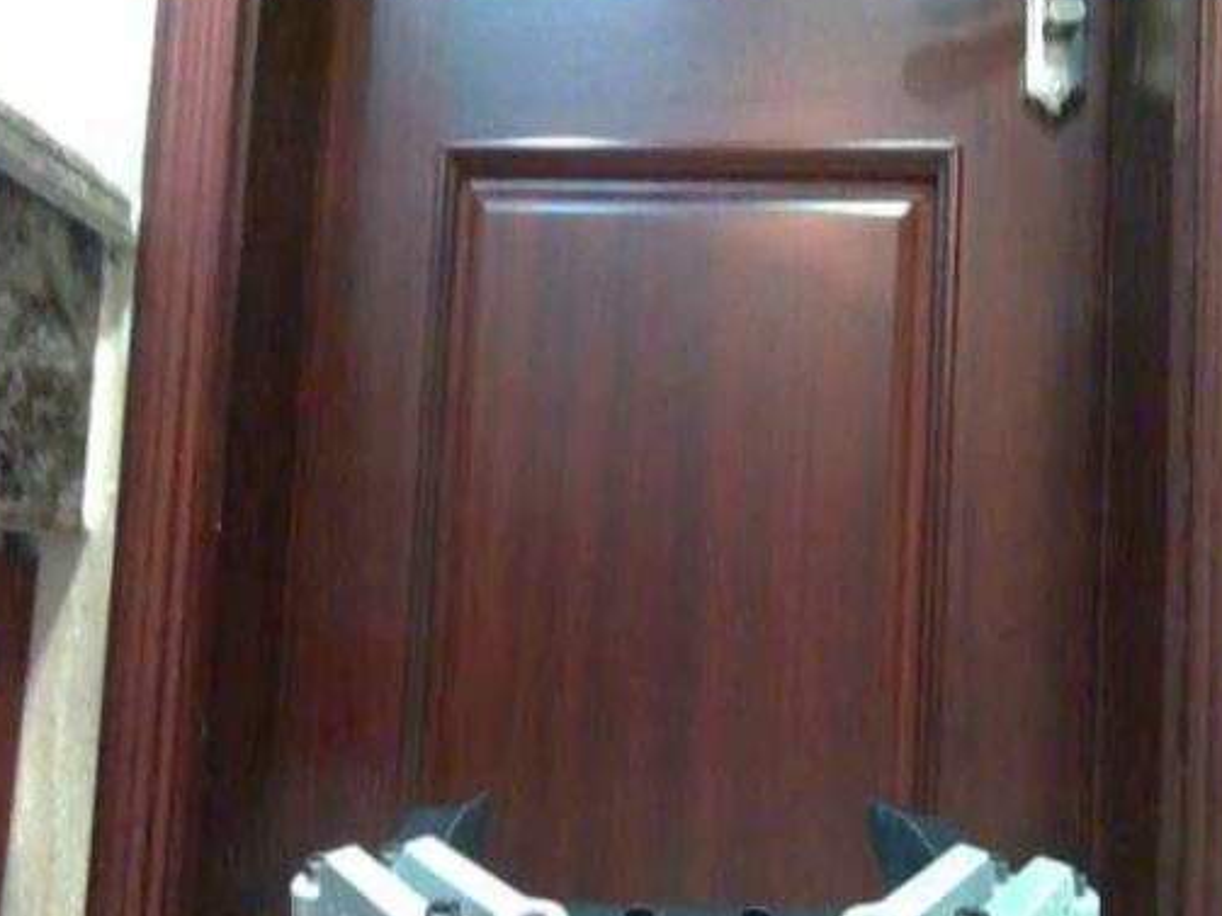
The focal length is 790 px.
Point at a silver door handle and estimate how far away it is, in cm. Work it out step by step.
Location: (1055, 32)
Edge pixels: (1026, 41), (1087, 41)
Apparent size = 1087 - 1026 = 61 px
Physical size: about 4.6 cm
Distance = focal length * physical size / apparent size = 790 * 4.6 / 61 = 59.6 cm
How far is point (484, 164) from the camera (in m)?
0.702
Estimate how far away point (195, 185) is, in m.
0.608
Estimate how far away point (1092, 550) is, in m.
0.608
